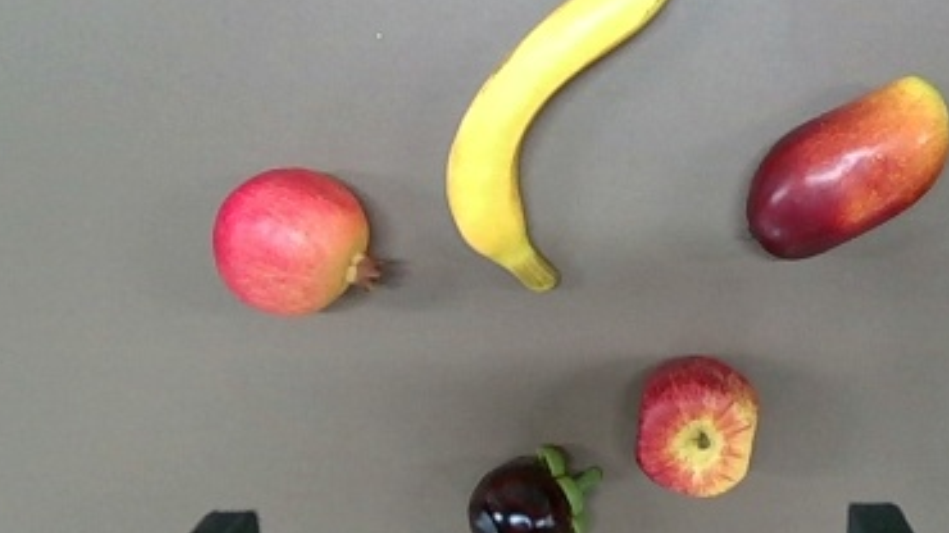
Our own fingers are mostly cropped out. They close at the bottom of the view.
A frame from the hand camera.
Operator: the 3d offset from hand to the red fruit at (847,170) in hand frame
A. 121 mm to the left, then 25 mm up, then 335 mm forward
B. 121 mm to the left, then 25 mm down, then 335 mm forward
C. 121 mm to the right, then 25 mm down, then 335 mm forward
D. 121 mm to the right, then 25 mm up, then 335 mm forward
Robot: D
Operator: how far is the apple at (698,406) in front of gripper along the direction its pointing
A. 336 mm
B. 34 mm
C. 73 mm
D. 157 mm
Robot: A
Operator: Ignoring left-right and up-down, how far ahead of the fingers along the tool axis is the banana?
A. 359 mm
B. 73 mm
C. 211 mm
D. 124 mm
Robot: A
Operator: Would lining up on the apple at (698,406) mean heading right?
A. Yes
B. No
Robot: A
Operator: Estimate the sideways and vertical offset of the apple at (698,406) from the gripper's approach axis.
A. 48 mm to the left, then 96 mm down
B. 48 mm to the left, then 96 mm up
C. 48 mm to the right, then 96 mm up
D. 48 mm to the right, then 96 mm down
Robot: D
